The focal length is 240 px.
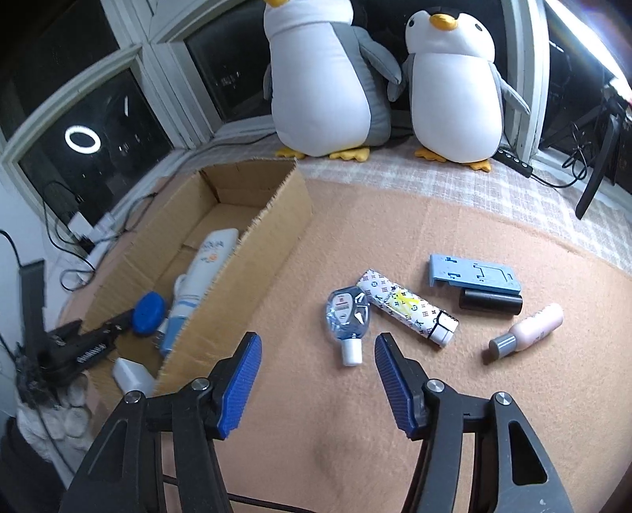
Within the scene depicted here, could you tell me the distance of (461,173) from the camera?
244 mm

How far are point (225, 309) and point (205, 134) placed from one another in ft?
1.90

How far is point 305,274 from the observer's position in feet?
0.70

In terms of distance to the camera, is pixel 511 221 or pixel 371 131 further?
pixel 371 131

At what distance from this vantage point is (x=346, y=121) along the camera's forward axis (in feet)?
0.85

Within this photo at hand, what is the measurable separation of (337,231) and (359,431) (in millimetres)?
175

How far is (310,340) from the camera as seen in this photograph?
0.582ft

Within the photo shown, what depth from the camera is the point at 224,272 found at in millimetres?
150

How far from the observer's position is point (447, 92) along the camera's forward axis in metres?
0.18

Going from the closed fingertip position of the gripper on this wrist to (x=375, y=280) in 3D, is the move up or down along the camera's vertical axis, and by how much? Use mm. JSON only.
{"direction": "up", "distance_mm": 32}

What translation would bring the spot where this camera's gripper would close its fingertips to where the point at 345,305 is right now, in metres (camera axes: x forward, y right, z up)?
(0.037, 0.018, 0.015)

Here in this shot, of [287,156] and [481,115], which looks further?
[287,156]

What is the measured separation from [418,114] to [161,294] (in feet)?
1.22

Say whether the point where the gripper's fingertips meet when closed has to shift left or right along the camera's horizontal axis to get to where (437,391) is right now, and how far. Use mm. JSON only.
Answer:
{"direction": "right", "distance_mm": 40}

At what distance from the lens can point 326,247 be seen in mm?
224

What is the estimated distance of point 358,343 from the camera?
0.16 meters

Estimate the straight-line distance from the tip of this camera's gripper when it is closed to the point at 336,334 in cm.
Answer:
3.8

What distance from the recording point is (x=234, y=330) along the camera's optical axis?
179 mm

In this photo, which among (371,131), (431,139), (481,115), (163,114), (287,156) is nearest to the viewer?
(481,115)

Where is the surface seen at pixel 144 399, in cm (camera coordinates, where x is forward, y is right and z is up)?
(6.1, -6.1, -4.4)

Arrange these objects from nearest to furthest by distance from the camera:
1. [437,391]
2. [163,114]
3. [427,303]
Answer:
1. [437,391]
2. [427,303]
3. [163,114]

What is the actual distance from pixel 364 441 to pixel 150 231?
0.975 feet

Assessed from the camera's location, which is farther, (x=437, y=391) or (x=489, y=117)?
(x=489, y=117)

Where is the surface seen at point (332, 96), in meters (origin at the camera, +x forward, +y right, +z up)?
(0.235, 0.019, 0.214)

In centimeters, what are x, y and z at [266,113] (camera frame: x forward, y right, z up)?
(45.9, -11.6, 36.7)

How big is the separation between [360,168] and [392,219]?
0.11 metres

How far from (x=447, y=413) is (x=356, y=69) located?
0.33 metres
